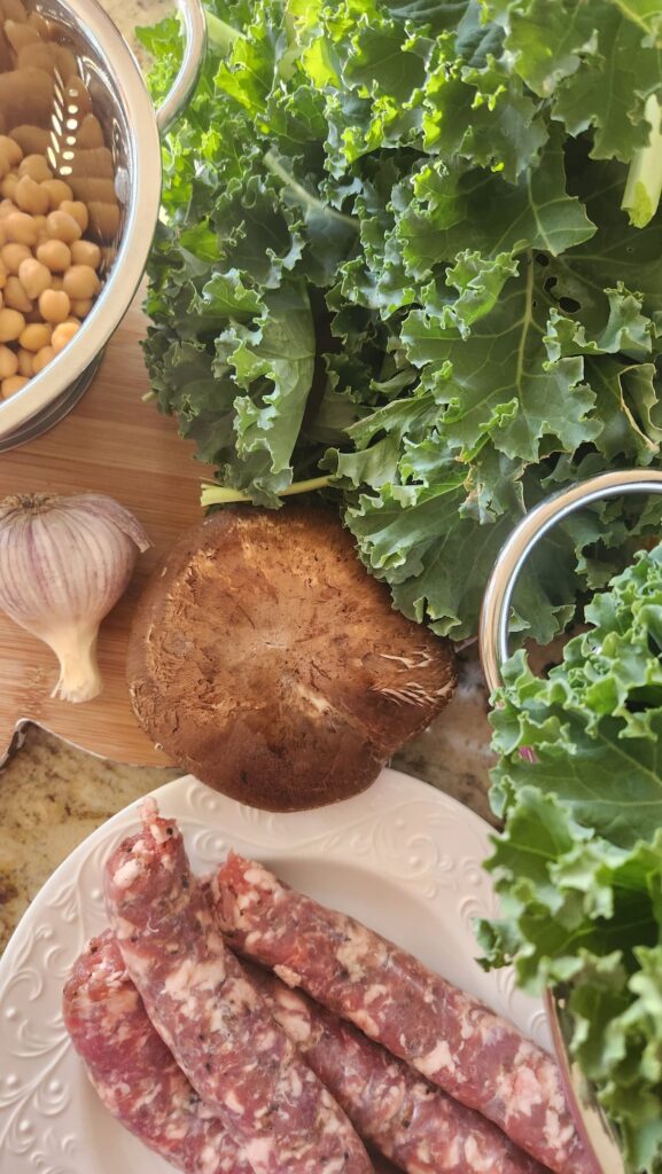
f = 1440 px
- For a two-finger grasp, how wide is the portobello mushroom cap @ (279, 662)?
(1) 10.2 cm
(2) 5.7 cm
(3) 3.2 cm
- 1
- What's the camera depth reading for the portobello mushroom cap @ (279, 662)?
(1) 101.0 cm
(2) 11.4 cm
(3) 23.6 cm
(4) 48.8 cm
- 4
